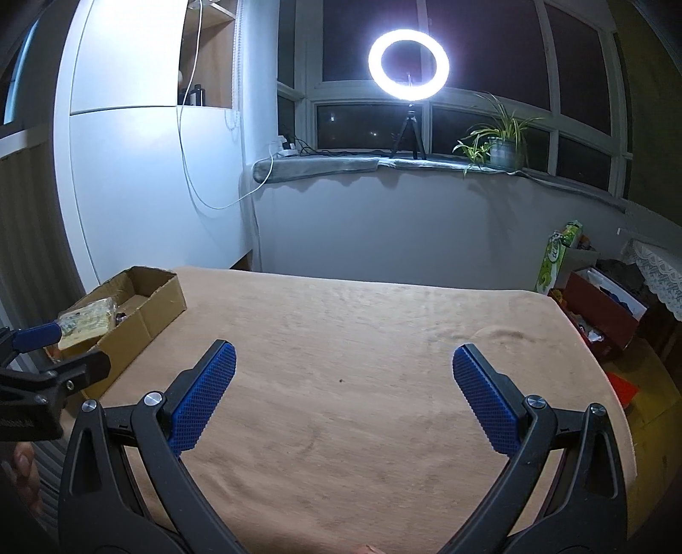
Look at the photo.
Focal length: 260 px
Looking at this photo, what's the depth of the spot at pixel column 323, row 465?
Options: 9 cm | 37 cm | 18 cm
18 cm
camera to the spot at pixel column 284, row 164 distance pls
Options: 350 cm | 37 cm | 166 cm | 79 cm
79 cm
How far does the spot at pixel column 287, row 473 lie from the point of view of this shot?
Options: 10 cm | 52 cm | 17 cm | 30 cm
17 cm
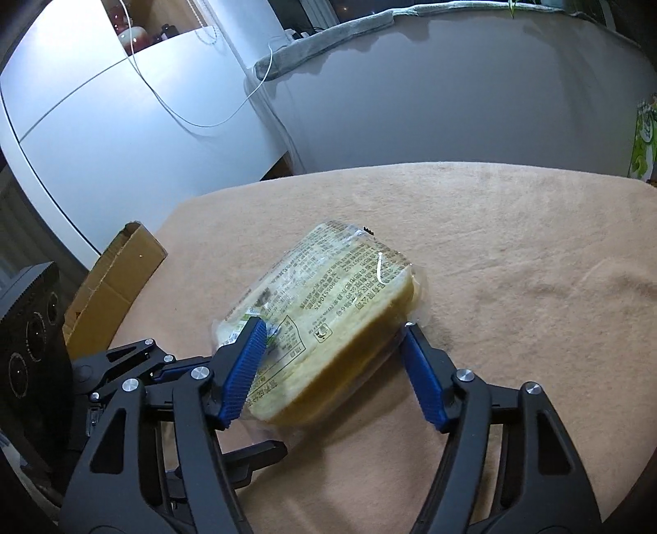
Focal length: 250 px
Looking at this photo, what's the depth of the spot at pixel column 219, row 84?
Options: 52 cm | 230 cm | 140 cm | 85 cm
52 cm
camera to the spot at pixel column 201, row 380 distance pls
Options: 7 cm | 13 cm
7 cm
How far does the spot at pixel column 305, row 223 lie from the point of view of this shot?
Options: 45 cm | 154 cm | 24 cm | 83 cm
24 cm
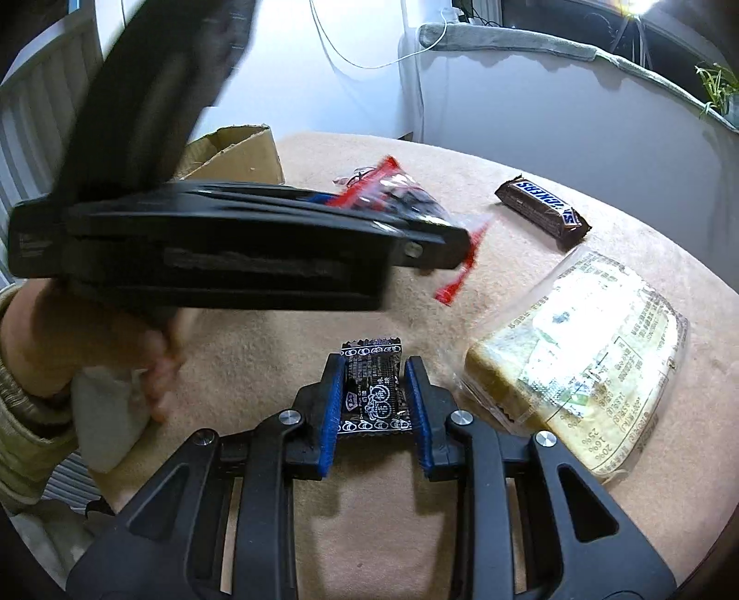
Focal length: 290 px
Looking at this photo, what's the depth of the spot at pixel column 481, row 343?
Options: 16 cm | 9 cm | 27 cm
9 cm
camera to the spot at pixel column 216, row 341 distance pls
Options: 30 cm | 14 cm | 133 cm | 63 cm
14 cm
How far does the spot at pixel column 262, row 314 lie from the point of view of this shot?
Options: 33 cm | 15 cm
15 cm
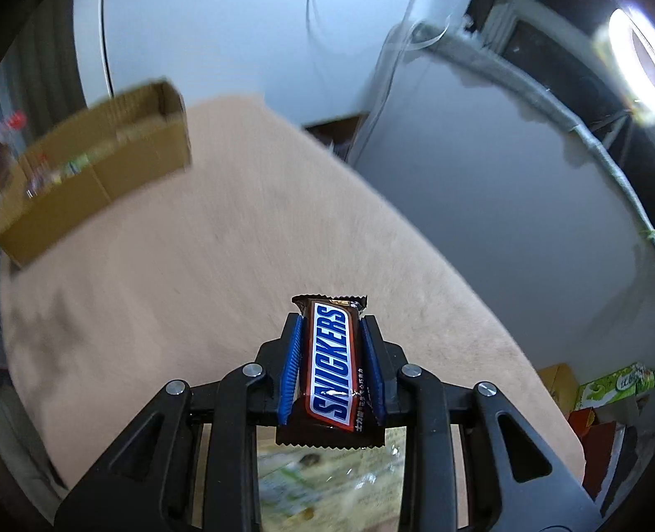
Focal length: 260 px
Looking at this photo, what's the depth of the spot at pixel column 281, row 154?
Options: 15 cm | 100 cm | 53 cm | 29 cm
29 cm
camera to the spot at pixel column 401, row 364 distance pls
Options: 8 cm | 17 cm | 12 cm
8 cm
How far does the spot at pixel column 329, row 478 lie from the point of view of this shot?
Options: 14 cm | 8 cm
14 cm
